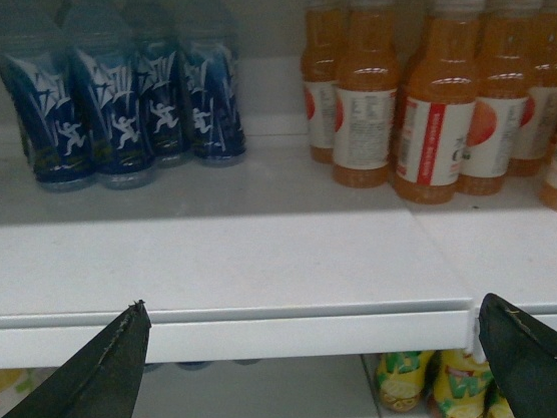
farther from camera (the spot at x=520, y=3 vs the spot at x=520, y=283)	The spot at x=520, y=3.
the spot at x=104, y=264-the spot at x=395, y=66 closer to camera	The spot at x=104, y=264.
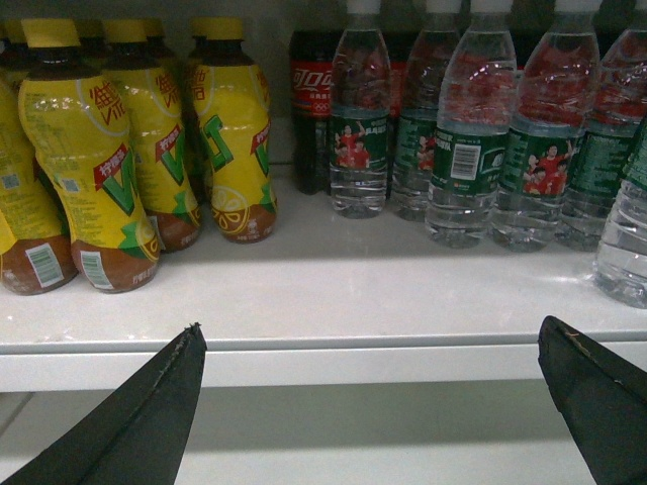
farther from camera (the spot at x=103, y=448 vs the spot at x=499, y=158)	The spot at x=499, y=158.
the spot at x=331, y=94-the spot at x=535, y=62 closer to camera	The spot at x=535, y=62.
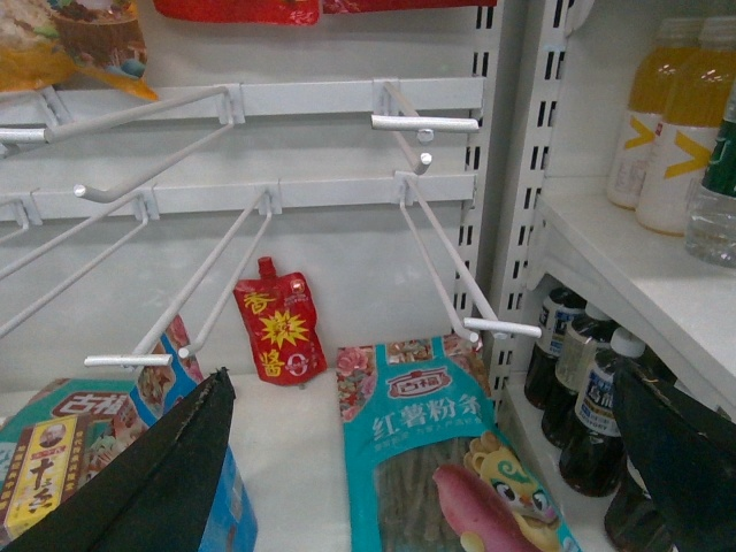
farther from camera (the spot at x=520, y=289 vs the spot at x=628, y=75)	The spot at x=520, y=289.
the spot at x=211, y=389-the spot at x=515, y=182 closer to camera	The spot at x=211, y=389.
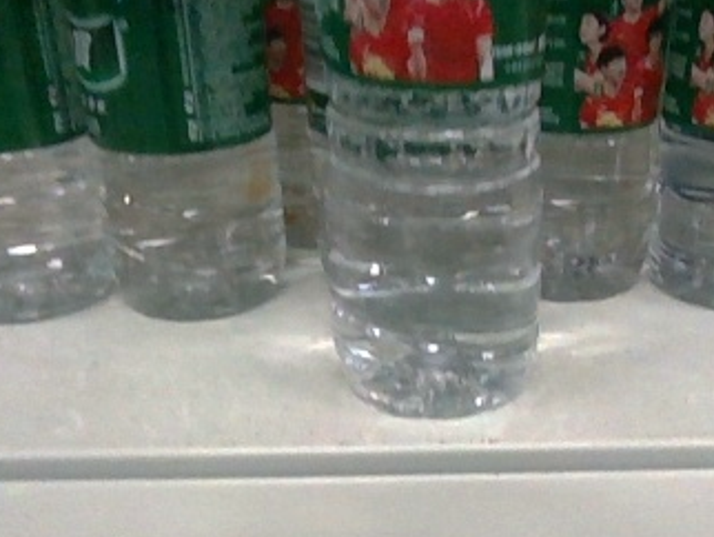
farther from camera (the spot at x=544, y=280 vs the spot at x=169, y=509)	The spot at x=544, y=280.
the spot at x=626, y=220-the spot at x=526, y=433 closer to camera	The spot at x=526, y=433.
